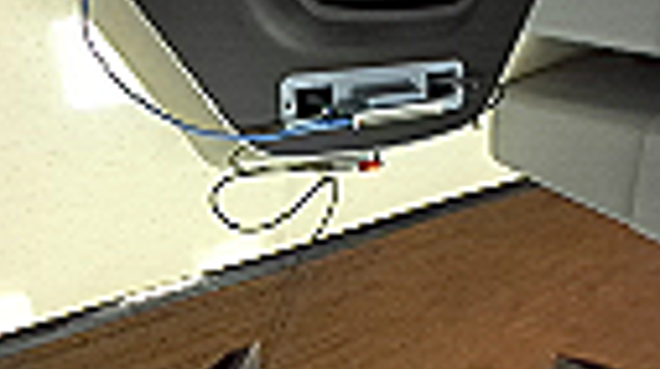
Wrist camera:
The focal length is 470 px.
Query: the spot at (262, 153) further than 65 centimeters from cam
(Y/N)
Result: N
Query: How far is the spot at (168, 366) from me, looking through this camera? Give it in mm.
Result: About 883 millimeters
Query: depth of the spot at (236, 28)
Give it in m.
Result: About 0.39 meters
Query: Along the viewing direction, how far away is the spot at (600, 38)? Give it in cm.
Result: About 83 centimeters
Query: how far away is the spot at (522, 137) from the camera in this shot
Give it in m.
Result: About 1.04 meters
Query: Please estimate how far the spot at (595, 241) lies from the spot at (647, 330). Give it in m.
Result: About 0.70 meters
